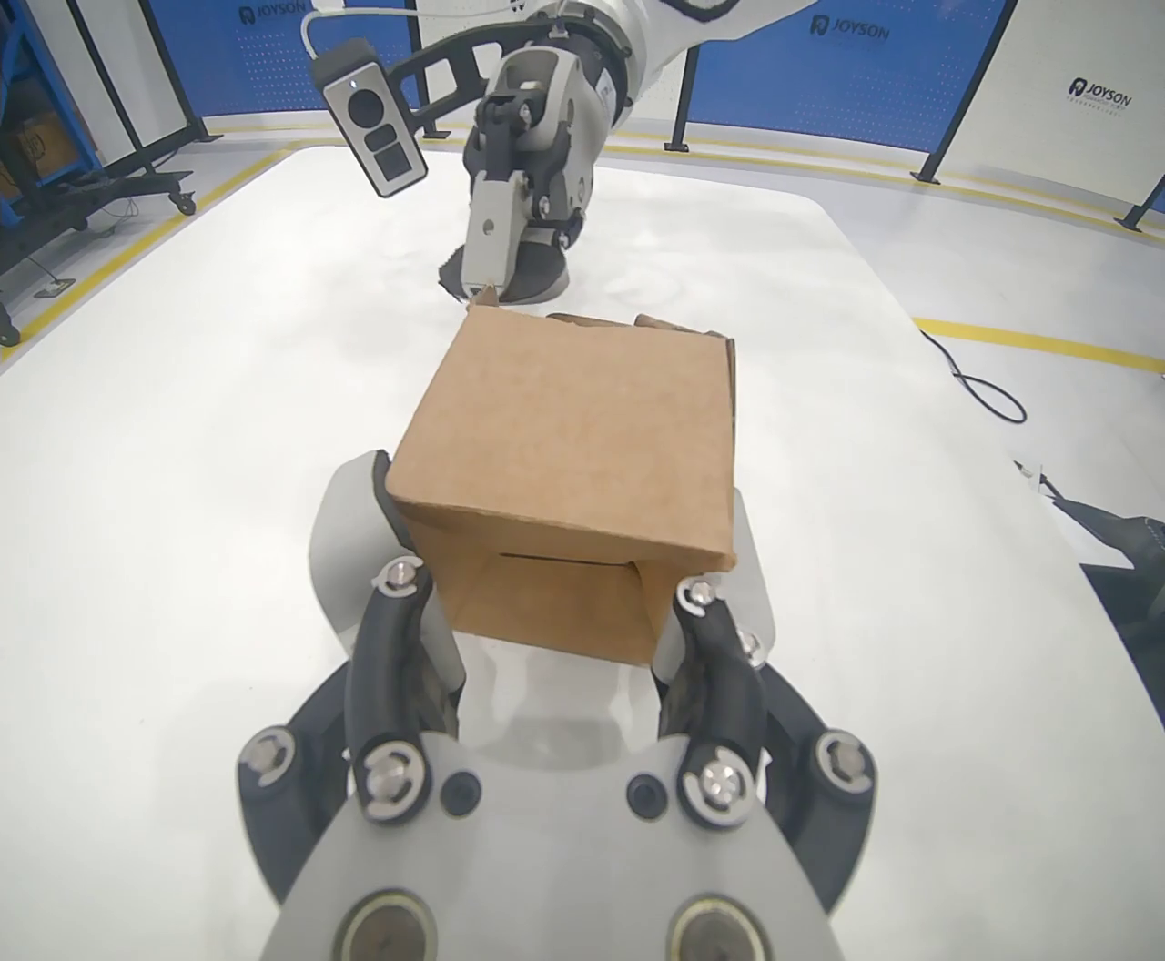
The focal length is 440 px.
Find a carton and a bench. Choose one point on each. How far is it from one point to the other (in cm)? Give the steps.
Carton: at (573, 429), depth ≈ 11.1 cm
Bench: at (181, 454), depth ≈ 20.0 cm
Offset across the image ≈ 18.3 cm
Depth offset = 20.0 - 11.1 = 8.9 cm
Distance = √(offset across the image² + depth offset²) = √(18.3² + 8.9²) = 20.3 cm
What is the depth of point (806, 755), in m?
0.071
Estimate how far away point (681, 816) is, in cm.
5.5
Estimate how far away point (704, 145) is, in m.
2.459
